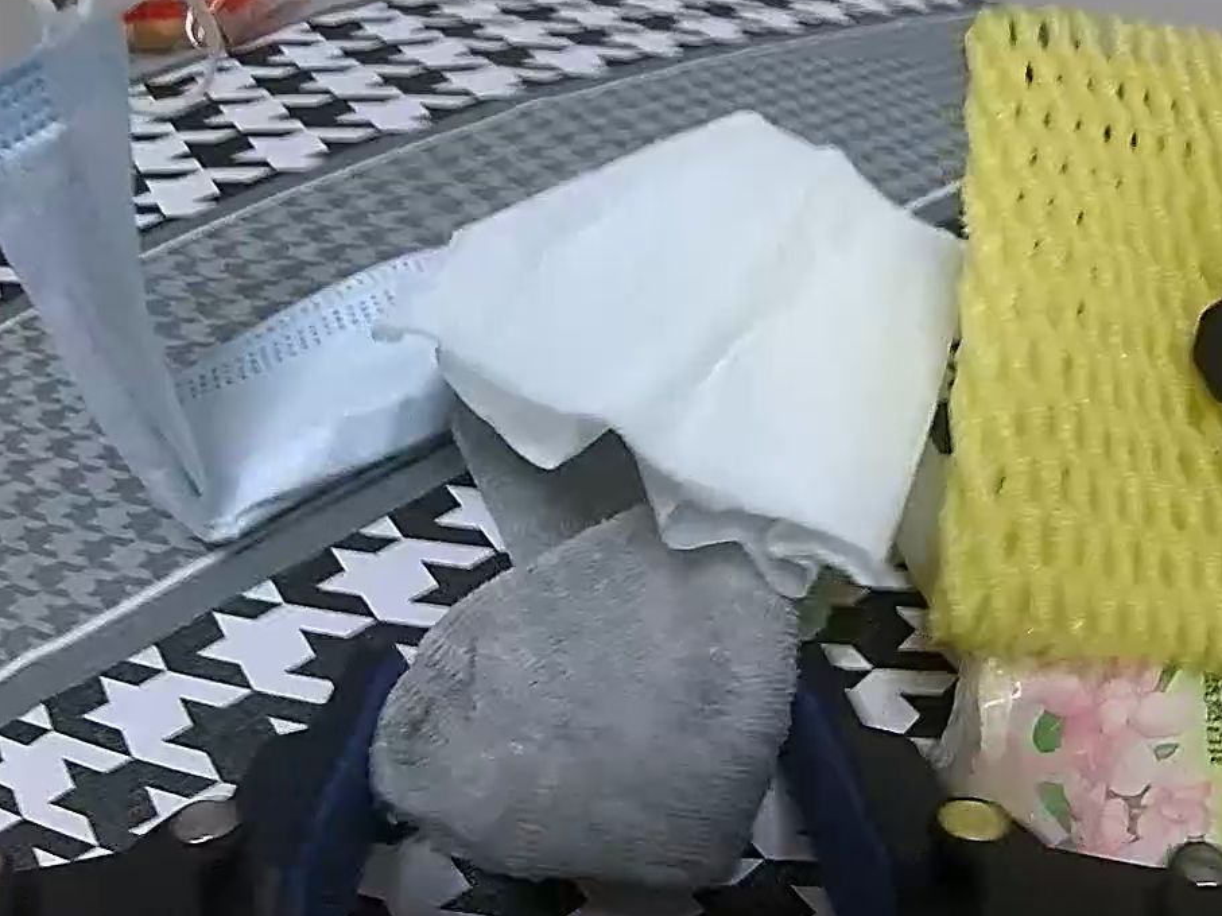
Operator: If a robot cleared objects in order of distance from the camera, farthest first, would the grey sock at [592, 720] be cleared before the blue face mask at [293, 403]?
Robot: no
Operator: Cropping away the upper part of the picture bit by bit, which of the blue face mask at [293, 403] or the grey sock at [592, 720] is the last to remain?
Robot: the grey sock
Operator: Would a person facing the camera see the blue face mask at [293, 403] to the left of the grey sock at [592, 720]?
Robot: no
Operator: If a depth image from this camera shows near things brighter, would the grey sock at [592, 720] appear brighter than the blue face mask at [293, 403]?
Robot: yes
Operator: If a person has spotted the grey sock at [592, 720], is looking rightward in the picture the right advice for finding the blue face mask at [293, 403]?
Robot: no
